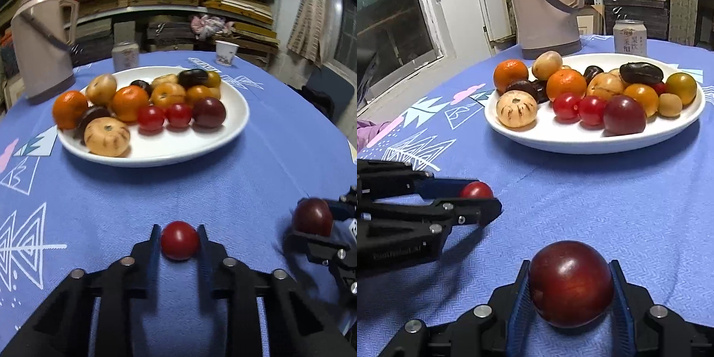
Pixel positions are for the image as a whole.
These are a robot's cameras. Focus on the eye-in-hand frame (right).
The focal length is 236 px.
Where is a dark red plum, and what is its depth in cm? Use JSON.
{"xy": [571, 282], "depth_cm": 9.3}
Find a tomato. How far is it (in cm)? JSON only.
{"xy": [476, 190], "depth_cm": 16.9}
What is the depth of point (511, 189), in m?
0.195
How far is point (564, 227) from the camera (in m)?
0.164
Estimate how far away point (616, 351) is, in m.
0.107
